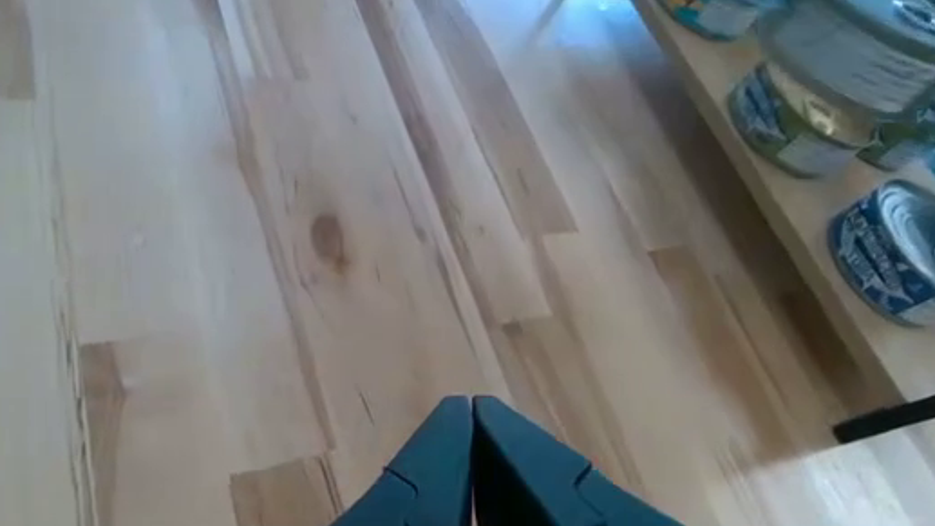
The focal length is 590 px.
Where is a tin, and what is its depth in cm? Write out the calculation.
Location: (805, 136)
Endpoints: (732, 91), (850, 157)
Apparent size = √((850 - 732)² + (157 - 91)²) = 135 px
Actual size ≈ 8.2 cm
Distance = focal length · actual size / apparent size = 590 · 8.2 / 135 = 35.8 cm
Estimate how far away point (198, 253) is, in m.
0.26
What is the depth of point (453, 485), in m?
0.07
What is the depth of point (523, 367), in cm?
29.1
